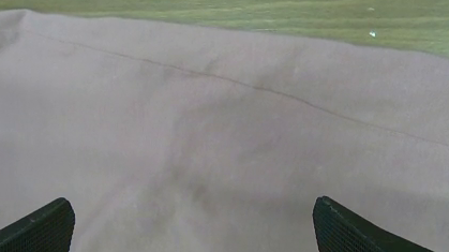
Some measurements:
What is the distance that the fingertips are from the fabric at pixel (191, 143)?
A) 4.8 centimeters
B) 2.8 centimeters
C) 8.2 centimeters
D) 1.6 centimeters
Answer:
C
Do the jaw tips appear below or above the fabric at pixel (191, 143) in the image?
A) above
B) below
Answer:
B
